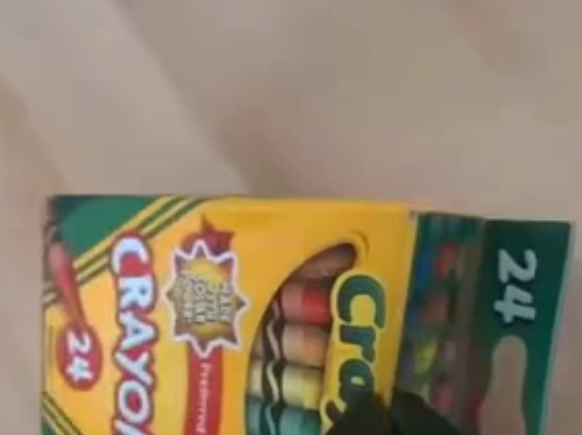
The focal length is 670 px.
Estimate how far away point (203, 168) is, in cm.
18.1
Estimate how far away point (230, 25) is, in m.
0.179
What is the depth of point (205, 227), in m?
0.120
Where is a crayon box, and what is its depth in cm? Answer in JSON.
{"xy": [242, 310], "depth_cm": 11.7}
